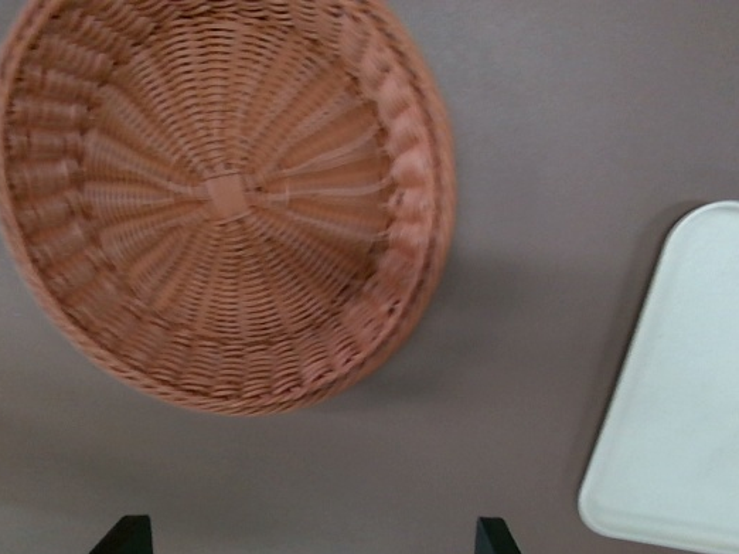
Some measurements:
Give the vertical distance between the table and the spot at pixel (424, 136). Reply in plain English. The spot at pixel (424, 136) is 5.6 centimetres above the table.
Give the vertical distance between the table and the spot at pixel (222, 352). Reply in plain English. Measured up from the table, the spot at pixel (222, 352) is at 2.3 centimetres.
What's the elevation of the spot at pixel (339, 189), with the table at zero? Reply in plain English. Relative to the table, the height of the spot at pixel (339, 189) is 1.6 centimetres.
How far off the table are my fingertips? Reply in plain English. The tool tip's height over the table is 25.9 centimetres.
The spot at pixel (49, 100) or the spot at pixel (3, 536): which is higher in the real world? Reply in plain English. The one that's higher is the spot at pixel (49, 100).
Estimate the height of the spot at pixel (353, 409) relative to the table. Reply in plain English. Relative to the table, the height of the spot at pixel (353, 409) is 0.0 centimetres.
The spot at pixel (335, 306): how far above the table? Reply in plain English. The spot at pixel (335, 306) is 1.9 centimetres above the table.
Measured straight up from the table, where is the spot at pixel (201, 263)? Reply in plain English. Measured up from the table, the spot at pixel (201, 263) is at 1.9 centimetres.
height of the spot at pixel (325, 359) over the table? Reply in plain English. Measured up from the table, the spot at pixel (325, 359) is at 4.3 centimetres.
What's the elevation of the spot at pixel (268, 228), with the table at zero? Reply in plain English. The spot at pixel (268, 228) is 1.7 centimetres above the table.
